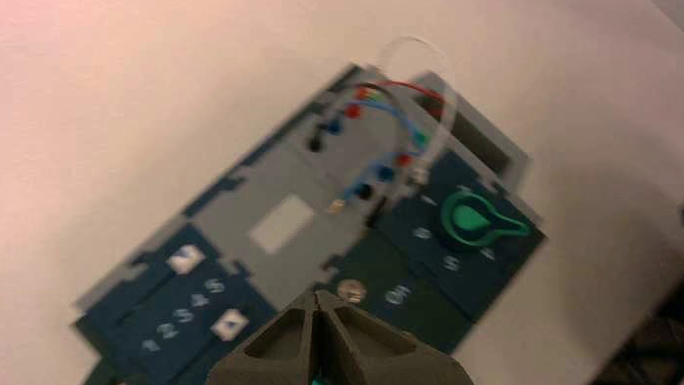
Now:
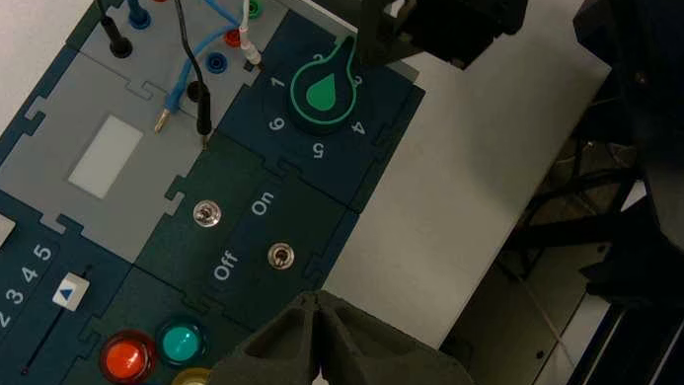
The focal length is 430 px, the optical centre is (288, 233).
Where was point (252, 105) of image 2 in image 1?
[405, 213]
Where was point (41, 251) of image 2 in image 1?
[214, 284]
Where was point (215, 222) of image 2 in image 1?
[357, 300]
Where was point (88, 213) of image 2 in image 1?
[257, 264]
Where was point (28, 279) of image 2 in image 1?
[195, 304]
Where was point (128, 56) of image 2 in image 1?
[319, 152]
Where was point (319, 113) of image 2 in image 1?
[461, 232]
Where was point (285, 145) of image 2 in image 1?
[425, 252]
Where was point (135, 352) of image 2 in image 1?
out of view
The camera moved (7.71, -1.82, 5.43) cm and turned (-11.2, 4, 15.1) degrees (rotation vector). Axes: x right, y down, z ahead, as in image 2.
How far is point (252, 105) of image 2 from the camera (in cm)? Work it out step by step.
In image 1: (405, 213)
Lens distortion: small
Without the rotation = (405, 213) rotated by (11.2, -4, -15.1) degrees = (357, 102)
Parallax in x = 357 - 252 = 105 px
Pixels from centre = 357 - 288 = 69 px
Depth = (focal length * move right - pixels from centre * move ahead) / parallax = (430 * 7.71 - 69 * 5.43) / 105 = (3315.3 - 374.67) / 105 = 2940.63 / 105 = 28.0 cm
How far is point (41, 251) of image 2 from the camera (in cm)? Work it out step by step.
In image 1: (214, 284)
Lens distortion: small
Without the rotation = (214, 284) rotated by (11.2, -4, -15.1) degrees = (189, 222)
Parallax in x = 189 - 41 = 148 px
Pixels from centre = 189 - 288 = -99 px
Depth = (focal length * move right - pixels from centre * move ahead) / parallax = (430 * 7.71 - (-99) * 5.43) / 148 = (3315.3 - (-537.57)) / 148 = 3852.87 / 148 = 26.0 cm
